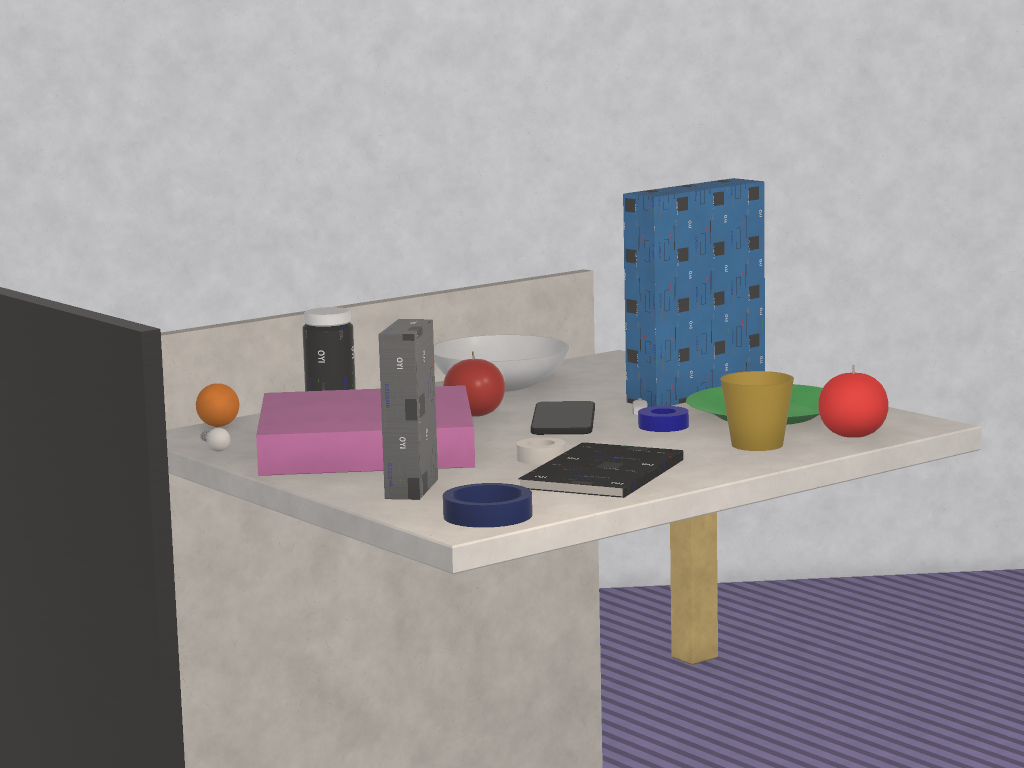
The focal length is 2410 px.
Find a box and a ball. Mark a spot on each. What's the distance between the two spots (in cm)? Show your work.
Box: at (693, 287), depth ≈ 305.8 cm
Ball: at (217, 405), depth ≈ 297.9 cm
Gap across the image ≈ 61.2 cm
Depth gap = 305.8 - 297.9 = 7.9 cm
Straight-line distance = √(gap across the image² + depth gap²) = √(61.2² + 7.9²) = 61.7 cm
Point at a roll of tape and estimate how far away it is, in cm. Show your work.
Pixel: (487, 505)
Opposite edges: (443, 505), (531, 505)
Size in the image = 531 - 443 = 88 px
Actual size ≈ 9.2 cm
Depth = focal length × actual size / size in the image = 2410 × 9.2 / 88 = 252.0 cm
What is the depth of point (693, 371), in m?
3.079
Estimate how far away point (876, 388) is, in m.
2.836
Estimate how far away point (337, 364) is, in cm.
304.9
